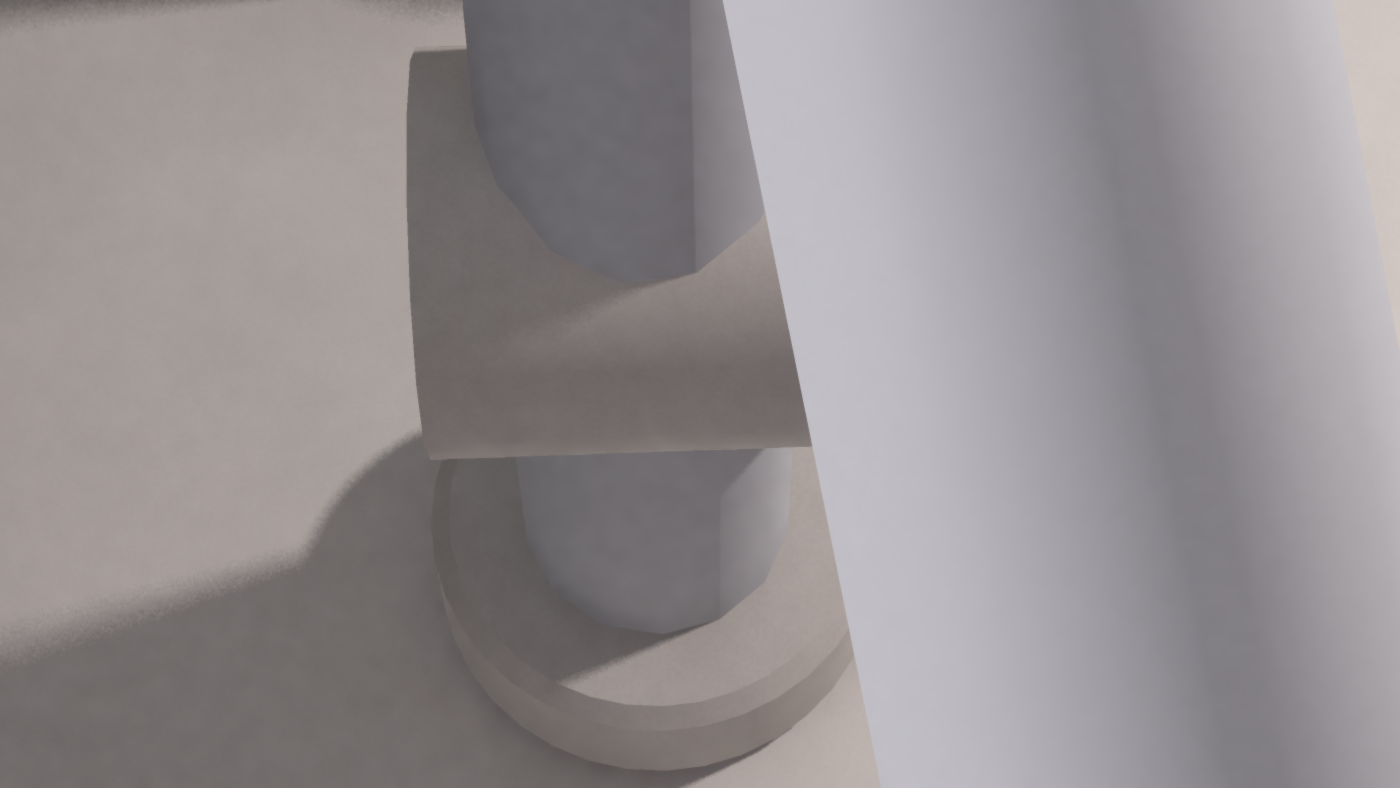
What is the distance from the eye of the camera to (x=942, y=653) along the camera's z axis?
30.3 cm

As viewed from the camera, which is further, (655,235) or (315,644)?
(315,644)

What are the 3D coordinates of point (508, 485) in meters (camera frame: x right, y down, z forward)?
(-0.040, 0.019, 0.715)

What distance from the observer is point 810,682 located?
2.322 ft

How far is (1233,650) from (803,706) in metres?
0.427

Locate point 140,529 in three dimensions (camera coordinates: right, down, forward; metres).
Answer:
(-0.123, 0.030, 0.749)

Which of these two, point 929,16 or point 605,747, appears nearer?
point 929,16

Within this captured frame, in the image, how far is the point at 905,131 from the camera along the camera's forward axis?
0.295m

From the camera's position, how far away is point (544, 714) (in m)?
0.707

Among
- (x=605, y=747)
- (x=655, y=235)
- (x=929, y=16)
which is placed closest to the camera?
(x=929, y=16)

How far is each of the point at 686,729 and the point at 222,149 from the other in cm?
18.8

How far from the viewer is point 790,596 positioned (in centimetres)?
70.5

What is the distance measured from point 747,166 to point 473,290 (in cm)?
5.1

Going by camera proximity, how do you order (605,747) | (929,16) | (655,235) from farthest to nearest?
(605,747), (655,235), (929,16)

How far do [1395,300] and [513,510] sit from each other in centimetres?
21.0

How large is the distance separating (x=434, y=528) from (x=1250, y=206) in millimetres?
435

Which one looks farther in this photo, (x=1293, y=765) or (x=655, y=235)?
(x=655, y=235)

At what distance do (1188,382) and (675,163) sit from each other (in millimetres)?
256

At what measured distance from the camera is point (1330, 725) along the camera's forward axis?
297 mm

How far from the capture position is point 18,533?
749mm

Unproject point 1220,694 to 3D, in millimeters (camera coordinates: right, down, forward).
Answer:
(45, 26, 295)

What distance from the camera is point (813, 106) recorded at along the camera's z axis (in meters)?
0.302

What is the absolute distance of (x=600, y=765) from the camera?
72.7cm
